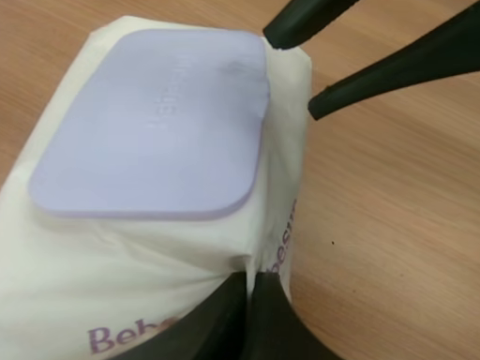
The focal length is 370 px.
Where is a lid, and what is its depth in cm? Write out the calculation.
Pixel: (156, 127)
Edge pixels: (62, 121), (261, 126)
Size in the image = √((261 − 62)² + (126 − 121)²) = 199 px
Real size ≈ 7.2 cm
Distance from the camera = focal length × real size ÷ size in the image = 370 × 7.2 ÷ 199 = 13.4 cm
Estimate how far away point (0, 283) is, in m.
0.107
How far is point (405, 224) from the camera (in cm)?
23.5
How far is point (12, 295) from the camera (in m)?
0.106
